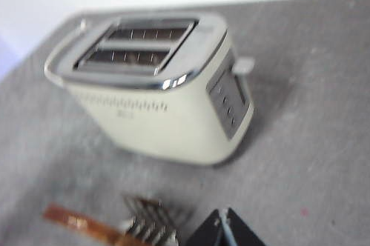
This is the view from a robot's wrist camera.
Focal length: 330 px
<question>How far are the fingers' ends from the rack at [152, 224], in centimetres? Leave out the unit.</question>
<answer>38.1</answer>
